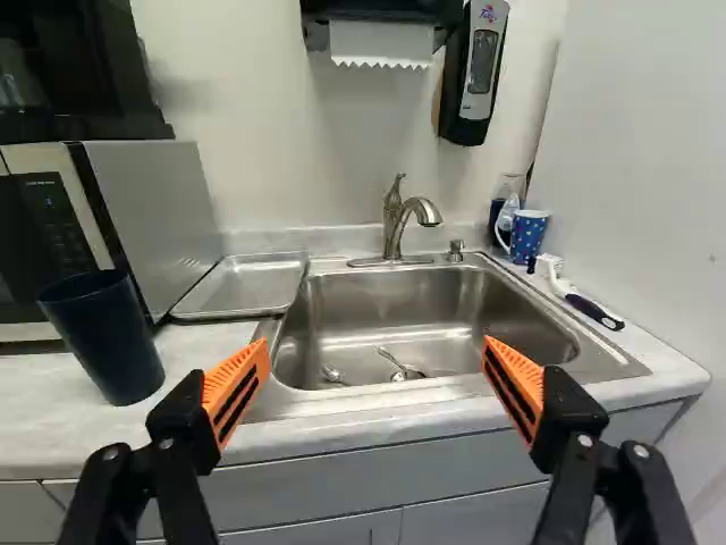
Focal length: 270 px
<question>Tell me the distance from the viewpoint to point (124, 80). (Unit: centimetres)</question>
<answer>Somewhere near 44.3 cm.</answer>
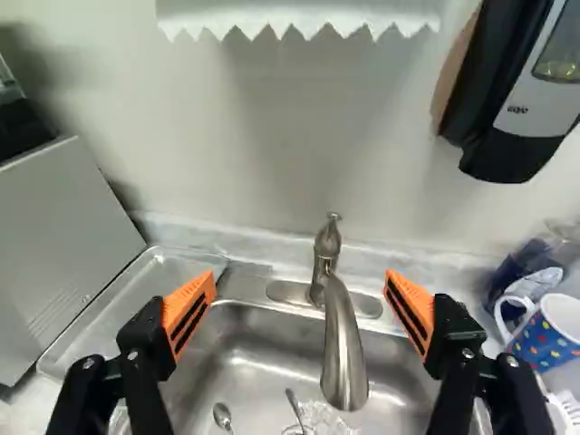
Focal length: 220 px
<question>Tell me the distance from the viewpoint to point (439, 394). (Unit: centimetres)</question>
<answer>Somewhere near 8.9 cm.</answer>
